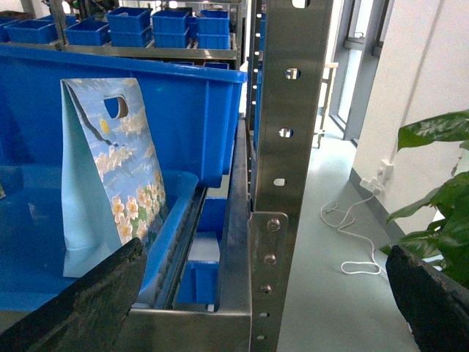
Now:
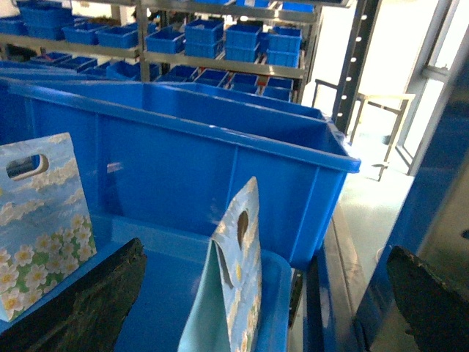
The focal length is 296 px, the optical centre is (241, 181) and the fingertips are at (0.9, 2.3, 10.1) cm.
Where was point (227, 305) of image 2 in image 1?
[93, 148]
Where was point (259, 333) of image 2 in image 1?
[164, 221]
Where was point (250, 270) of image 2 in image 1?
[141, 157]
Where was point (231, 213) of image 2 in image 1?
[96, 83]
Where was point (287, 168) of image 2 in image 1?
[181, 88]
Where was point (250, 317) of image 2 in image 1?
[144, 196]
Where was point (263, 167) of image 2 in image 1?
[162, 92]
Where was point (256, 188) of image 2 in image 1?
[136, 86]
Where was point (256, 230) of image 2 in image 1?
[144, 127]
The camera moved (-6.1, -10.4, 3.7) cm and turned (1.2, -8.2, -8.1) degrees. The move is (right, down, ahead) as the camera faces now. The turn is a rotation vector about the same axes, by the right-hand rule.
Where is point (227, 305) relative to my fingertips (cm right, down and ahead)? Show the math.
In image 1: (93, 148)
Lens distortion: small
With the camera's turn undone = (93, 148) rotated by (-1.2, 8.2, 8.1) degrees = (148, 140)
Shift in y = 140 − 305 = -165 px
Pixels from centre = 140 − 181 = -41 px
Depth = (focal length × move down − pixels from centre × move ahead) / shift = (296 × (-10.4) − (-41) × 3.7) / (-165) = (-3078.4 − (-151.7)) / (-165) = -2926.7 / (-165) = 17.7 cm
Right of the camera = (x − centre x) × depth / focal length = (227 − 241) × 17.7 / 296 = -0.8 cm
Down from the camera = (y − centre y) × depth / focal length = (305 − 181) × 17.7 / 296 = 7.4 cm
From the fingertips = (right, down, depth) − fingertips = (-0.8, 7.4, 17.7) − (0.9, 2.3, 10.1) = (-1.7, 5.1, 7.6) cm
Would closing now pinch that exact spot? no
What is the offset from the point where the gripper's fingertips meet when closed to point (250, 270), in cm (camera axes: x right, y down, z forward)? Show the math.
In image 1: (141, 157)
Lens distortion: small
With the camera's turn undone = (141, 157) rotated by (-1.2, 8.2, 8.1) degrees = (190, 154)
Shift in y = 154 − 270 = -116 px
Pixels from centre = 154 − 181 = -27 px
Depth = (focal length × move down − pixels from centre × move ahead) / shift = (296 × (-10.4) − (-27) × 3.7) / (-116) = (-3078.4 − (-99.9)) / (-116) = -2978.5 / (-116) = 25.7 cm
Right of the camera = (x − centre x) × depth / focal length = (250 − 241) × 25.7 / 296 = 0.8 cm
Down from the camera = (y − centre y) × depth / focal length = (270 − 181) × 25.7 / 296 = 7.7 cm
From the fingertips = (right, down, depth) − fingertips = (0.8, 7.7, 25.7) − (0.9, 2.3, 10.1) = (-0.1, 5.4, 15.6) cm
Would closing now pinch that exact spot? no
